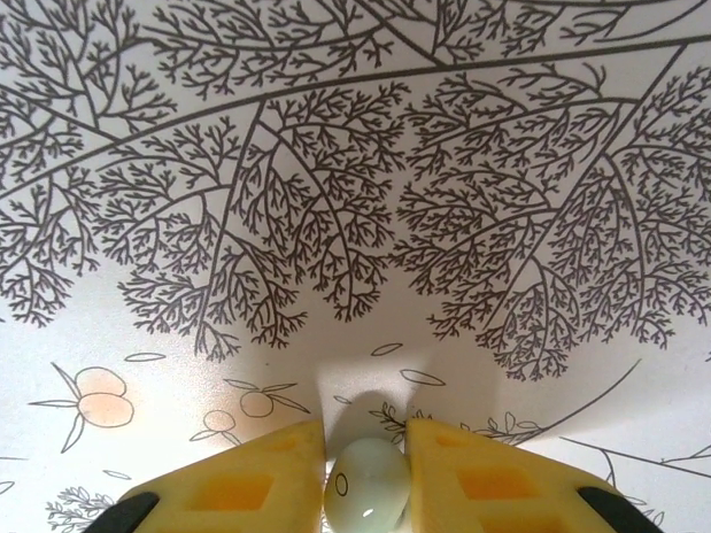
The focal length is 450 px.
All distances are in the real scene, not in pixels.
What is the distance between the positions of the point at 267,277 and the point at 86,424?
0.169 ft

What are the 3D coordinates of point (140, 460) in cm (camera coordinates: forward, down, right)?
(9.5, 4.1, -4.6)

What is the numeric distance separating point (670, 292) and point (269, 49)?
79 mm

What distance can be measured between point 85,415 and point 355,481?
5.6 centimetres

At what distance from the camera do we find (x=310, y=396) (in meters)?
0.088

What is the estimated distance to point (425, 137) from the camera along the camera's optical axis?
6.9 centimetres

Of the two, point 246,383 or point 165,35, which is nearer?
point 165,35

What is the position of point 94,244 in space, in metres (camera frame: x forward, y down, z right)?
(0.076, -0.004, -0.044)

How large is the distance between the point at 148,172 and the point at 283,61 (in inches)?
1.09

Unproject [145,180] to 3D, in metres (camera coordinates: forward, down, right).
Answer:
(0.072, -0.014, -0.034)

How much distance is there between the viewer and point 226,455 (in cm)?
7.5

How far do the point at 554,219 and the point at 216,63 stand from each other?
0.058 meters

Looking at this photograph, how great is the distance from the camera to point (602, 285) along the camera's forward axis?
7.9cm

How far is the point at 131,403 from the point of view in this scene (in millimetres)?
89

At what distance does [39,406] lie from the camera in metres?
0.089

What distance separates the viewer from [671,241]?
0.076m

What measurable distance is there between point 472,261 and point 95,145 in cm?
6.4

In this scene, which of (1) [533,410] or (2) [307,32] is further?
(1) [533,410]

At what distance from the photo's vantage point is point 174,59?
0.065m

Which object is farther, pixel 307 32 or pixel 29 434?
pixel 29 434

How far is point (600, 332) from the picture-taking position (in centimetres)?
8.2
